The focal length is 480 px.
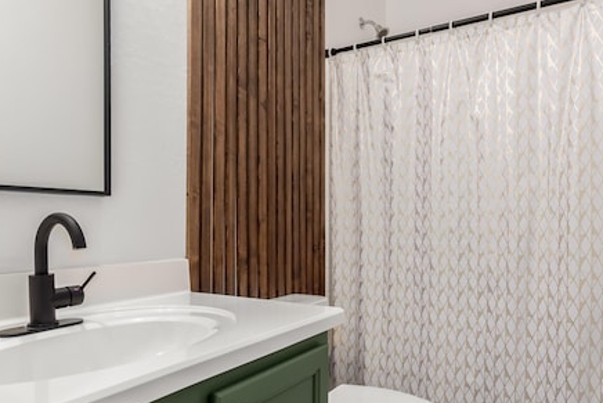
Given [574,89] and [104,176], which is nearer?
[104,176]

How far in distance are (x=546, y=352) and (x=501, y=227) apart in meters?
0.51

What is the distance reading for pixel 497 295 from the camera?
1.95 meters

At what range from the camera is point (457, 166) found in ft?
6.76

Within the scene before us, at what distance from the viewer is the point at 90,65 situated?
1.20m

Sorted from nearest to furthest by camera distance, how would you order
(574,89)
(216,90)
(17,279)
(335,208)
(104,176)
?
(17,279) < (104,176) < (216,90) < (574,89) < (335,208)

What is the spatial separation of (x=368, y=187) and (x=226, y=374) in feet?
5.07

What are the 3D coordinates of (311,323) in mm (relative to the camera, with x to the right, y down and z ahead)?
(22, 260, 1012)

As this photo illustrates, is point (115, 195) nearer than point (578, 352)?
Yes

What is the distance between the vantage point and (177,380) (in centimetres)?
69

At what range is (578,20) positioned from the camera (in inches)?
73.2

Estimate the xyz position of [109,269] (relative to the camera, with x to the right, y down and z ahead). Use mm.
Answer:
(-481, 171, 1189)

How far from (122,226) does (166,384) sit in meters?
0.68

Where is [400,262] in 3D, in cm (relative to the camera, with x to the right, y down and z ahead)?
(44, 28, 216)

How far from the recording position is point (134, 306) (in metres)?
1.20

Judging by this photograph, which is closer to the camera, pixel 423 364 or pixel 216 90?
pixel 216 90

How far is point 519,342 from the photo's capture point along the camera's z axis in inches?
74.9

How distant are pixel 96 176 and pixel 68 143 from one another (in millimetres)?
100

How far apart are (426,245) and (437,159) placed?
0.37 metres

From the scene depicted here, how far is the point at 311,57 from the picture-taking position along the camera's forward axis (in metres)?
2.04

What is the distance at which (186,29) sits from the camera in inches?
57.3

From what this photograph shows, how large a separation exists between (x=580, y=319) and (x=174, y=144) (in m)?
1.58

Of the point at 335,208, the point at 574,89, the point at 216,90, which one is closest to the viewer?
the point at 216,90
